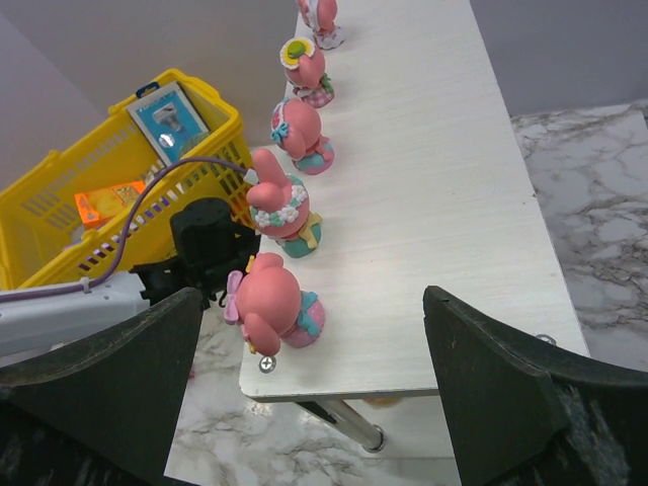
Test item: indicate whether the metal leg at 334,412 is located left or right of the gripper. Right
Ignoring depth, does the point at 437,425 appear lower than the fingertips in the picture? Yep
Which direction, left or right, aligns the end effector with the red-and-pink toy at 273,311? Left
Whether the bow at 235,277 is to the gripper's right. Nope
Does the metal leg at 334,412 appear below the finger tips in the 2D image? Yep
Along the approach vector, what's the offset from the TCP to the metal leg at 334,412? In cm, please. Approximately 2.8 centimetres
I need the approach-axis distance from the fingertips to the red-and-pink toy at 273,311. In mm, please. Approximately 30 millimetres
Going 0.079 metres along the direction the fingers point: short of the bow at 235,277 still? Nope
